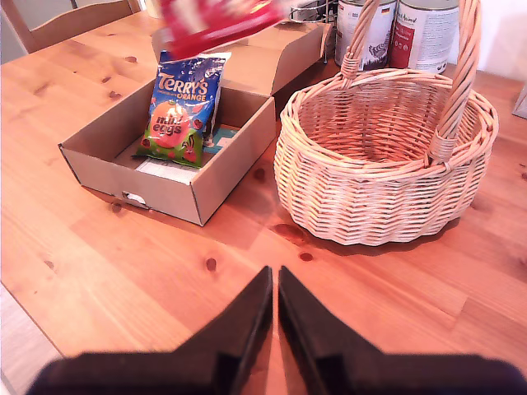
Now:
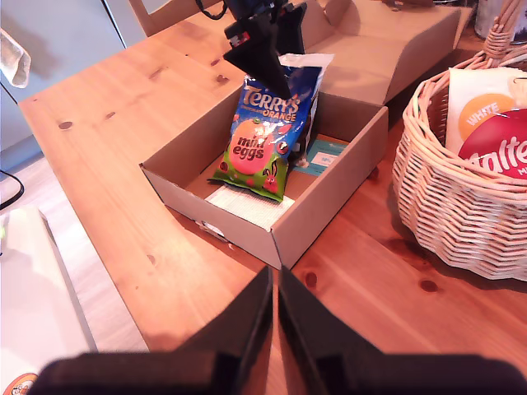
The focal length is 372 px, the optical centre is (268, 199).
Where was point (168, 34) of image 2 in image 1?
[52, 52]
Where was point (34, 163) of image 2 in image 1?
out of view
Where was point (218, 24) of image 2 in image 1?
[109, 42]
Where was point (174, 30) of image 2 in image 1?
[60, 47]
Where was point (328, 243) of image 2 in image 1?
[224, 232]
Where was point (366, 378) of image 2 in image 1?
on the gripper
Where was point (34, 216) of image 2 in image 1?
out of view
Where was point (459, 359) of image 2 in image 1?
on the gripper
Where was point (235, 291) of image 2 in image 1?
[140, 283]
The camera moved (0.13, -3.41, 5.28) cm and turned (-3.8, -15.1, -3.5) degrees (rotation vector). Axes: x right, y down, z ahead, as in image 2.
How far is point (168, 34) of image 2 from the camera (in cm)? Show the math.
Same point in image 1: (52, 52)
Lens distortion: small
With the camera's turn undone = (52, 52) rotated by (3.8, 15.1, 3.5) degrees = (173, 30)
Parallax in x = 173 − 168 = 5 px, too small to triangulate
Depth by eye ≈ 88.9 cm
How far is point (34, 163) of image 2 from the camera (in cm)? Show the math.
Same point in image 1: out of view, so can't triangulate
Depth by eye ≈ 207.0 cm
